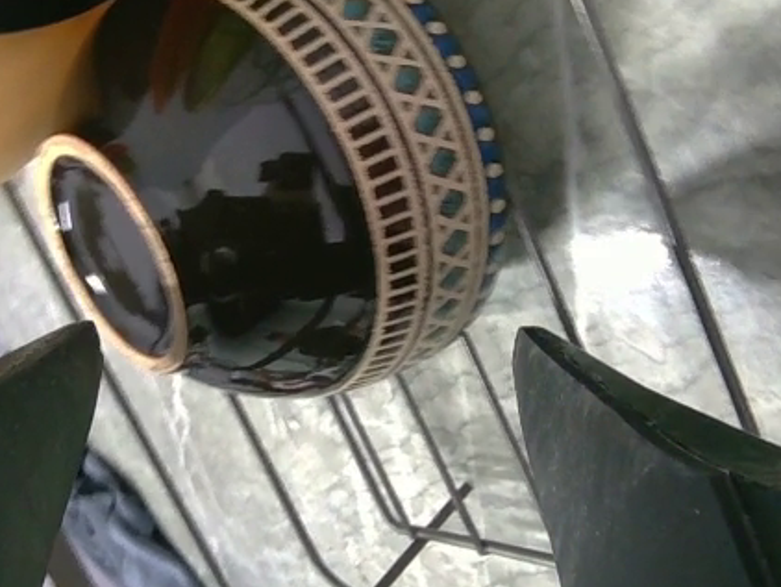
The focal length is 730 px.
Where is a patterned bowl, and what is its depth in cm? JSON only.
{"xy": [274, 215], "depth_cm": 12.7}
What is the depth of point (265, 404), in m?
0.329
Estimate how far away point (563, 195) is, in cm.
16.5
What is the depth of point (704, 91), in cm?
13.2
